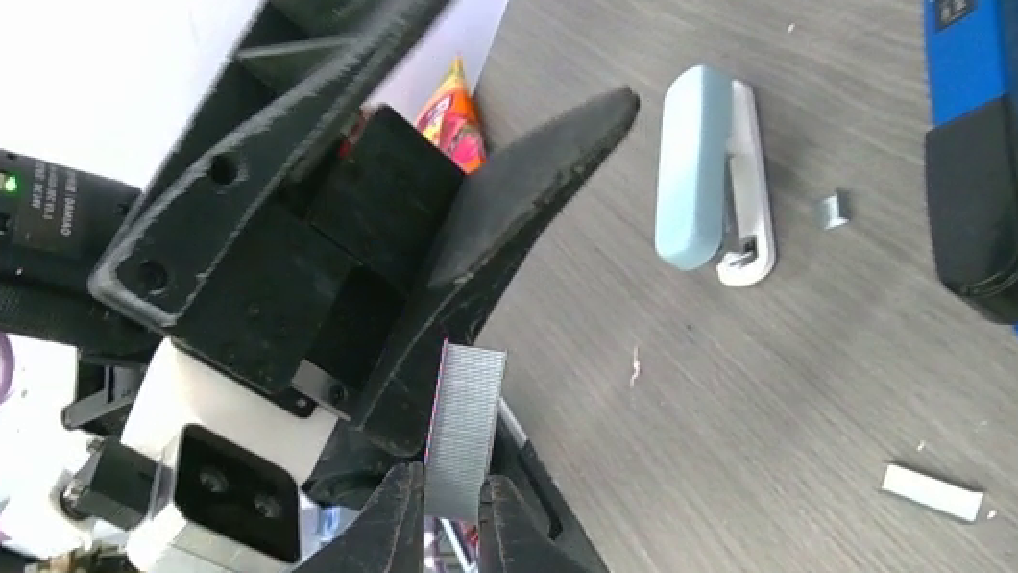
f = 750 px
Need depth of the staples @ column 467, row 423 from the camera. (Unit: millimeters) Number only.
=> 153
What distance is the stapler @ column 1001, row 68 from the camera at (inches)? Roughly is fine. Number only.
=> 9
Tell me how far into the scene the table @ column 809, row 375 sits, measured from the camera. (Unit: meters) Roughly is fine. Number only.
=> 0.33
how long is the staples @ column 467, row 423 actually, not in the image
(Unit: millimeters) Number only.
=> 35
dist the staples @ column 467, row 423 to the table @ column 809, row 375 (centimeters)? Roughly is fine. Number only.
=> 24
